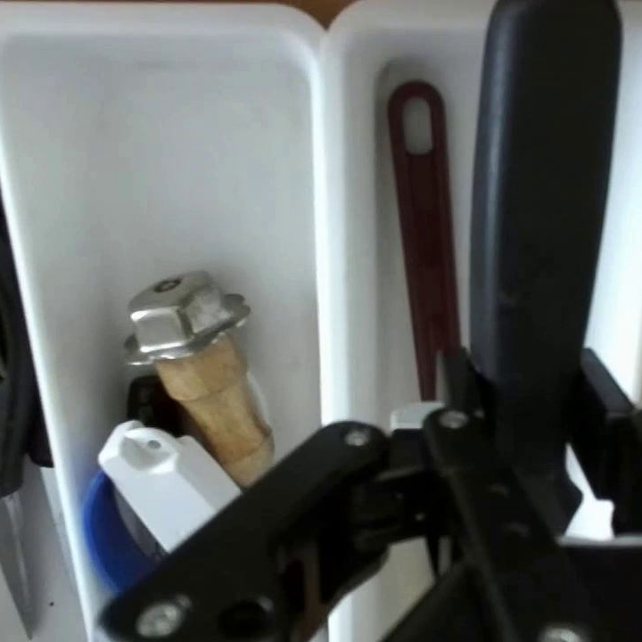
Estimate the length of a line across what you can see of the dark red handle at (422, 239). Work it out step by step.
Physical size ≈ 1.8 cm
Endpoints: (402, 241), (452, 237)
Size in pixels = √((452 - 402)² + (241 - 237)²) = 50 px
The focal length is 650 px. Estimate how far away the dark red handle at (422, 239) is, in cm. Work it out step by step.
Depth = focal length × physical size / size in pixels = 650 × 1.8 / 50 = 23.4 cm
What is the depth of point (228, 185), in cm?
23.2
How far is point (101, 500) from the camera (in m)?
0.23
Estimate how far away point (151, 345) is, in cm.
21.3
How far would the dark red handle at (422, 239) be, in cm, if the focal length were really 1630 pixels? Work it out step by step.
Depth = focal length × physical size / size in pixels = 1630 × 1.8 / 50 = 58.7 cm
